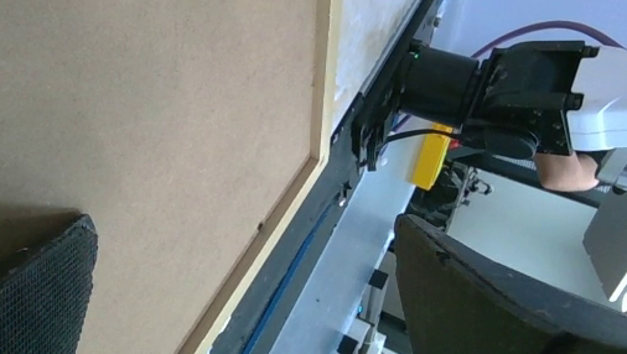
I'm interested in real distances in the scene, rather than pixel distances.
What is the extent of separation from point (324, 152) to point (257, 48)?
0.132 m

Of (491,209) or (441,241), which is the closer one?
(441,241)

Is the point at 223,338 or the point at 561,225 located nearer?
the point at 223,338

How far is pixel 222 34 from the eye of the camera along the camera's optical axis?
0.614 feet

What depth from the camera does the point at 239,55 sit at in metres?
0.205

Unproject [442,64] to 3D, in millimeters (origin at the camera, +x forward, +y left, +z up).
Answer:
(466, -107, 95)

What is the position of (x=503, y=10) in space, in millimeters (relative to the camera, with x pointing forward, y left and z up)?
(764, -257, 229)

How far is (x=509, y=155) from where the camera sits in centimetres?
45.3

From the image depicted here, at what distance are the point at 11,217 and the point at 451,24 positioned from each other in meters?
0.672

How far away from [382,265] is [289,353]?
489 mm

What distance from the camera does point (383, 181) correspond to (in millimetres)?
656

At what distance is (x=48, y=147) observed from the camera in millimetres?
131

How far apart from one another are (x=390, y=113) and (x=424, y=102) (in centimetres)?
2.9

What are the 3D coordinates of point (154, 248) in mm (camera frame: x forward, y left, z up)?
(198, 61, -27)

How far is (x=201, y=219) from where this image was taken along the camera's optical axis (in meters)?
0.229

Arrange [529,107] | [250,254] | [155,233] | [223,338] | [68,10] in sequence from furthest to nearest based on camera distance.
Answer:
[529,107] > [223,338] > [250,254] > [155,233] > [68,10]

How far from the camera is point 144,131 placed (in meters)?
0.166

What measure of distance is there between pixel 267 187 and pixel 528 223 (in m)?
5.766

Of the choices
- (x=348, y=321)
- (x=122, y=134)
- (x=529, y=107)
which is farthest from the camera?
(x=348, y=321)

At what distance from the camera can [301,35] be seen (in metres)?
0.256

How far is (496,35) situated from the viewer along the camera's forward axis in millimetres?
796

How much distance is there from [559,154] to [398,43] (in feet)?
0.509

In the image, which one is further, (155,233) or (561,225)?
(561,225)
